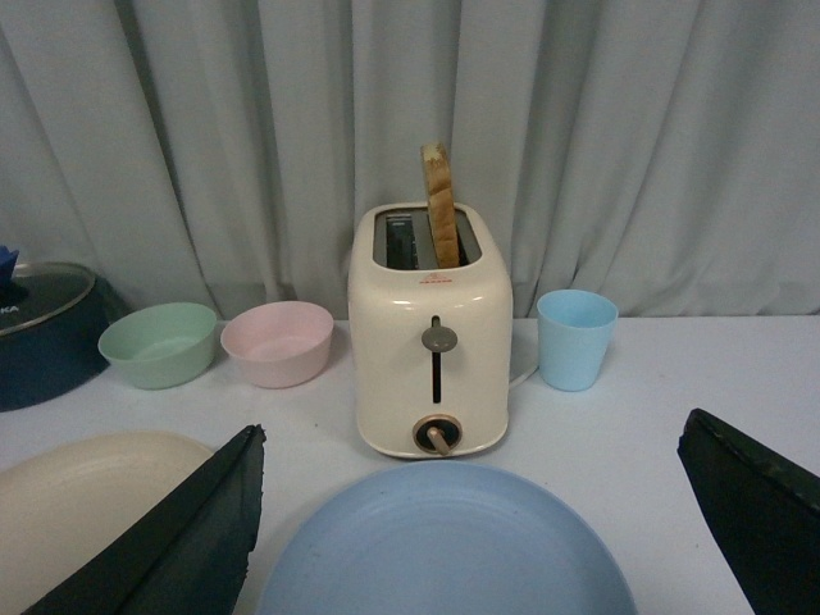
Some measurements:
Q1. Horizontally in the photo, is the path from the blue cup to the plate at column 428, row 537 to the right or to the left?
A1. left

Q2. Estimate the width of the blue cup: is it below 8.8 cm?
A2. yes

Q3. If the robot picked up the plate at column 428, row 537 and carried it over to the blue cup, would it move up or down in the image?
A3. up

